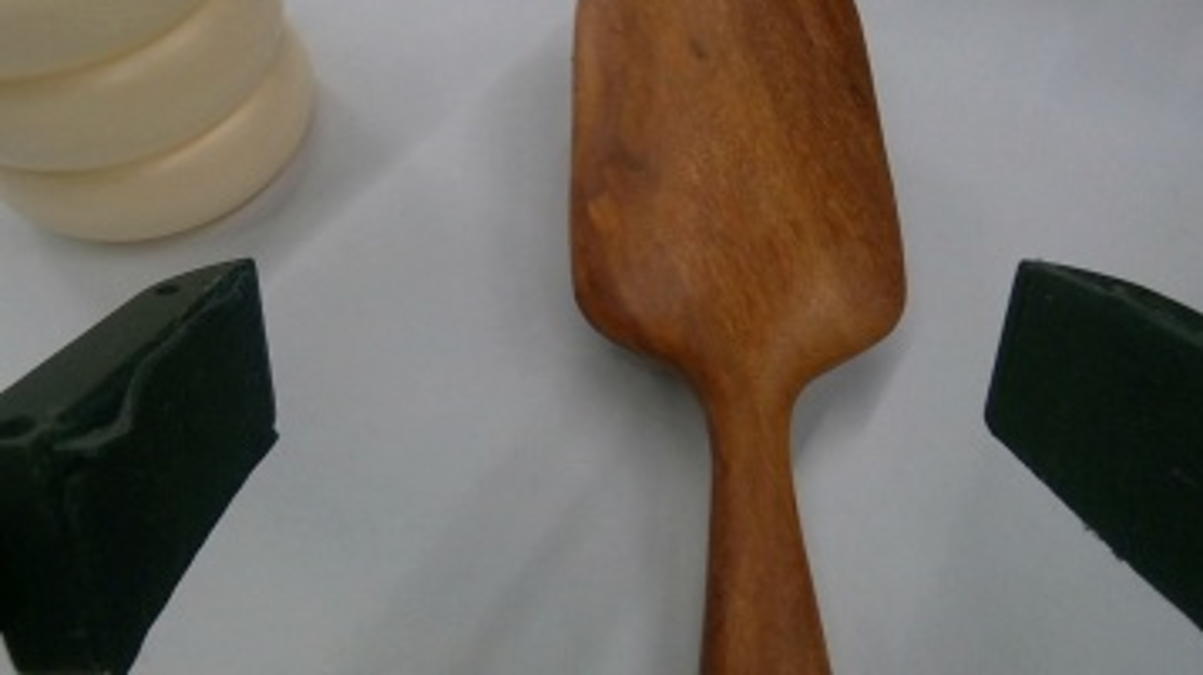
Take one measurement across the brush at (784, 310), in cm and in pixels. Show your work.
True span: about 7.6 cm
Edge pixels: (583, 310), (902, 310)
Span in the image = 902 - 583 = 319 px
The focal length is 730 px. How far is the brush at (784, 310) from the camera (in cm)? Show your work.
Distance from the camera = focal length * true span / span in the image = 730 * 7.6 / 319 = 17.4 cm
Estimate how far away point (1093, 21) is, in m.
0.273
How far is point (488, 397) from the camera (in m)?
0.200
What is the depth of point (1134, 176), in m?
0.233
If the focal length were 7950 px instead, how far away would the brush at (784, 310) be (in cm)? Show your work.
Distance from the camera = focal length * true span / span in the image = 7950 * 7.6 / 319 = 189.4 cm
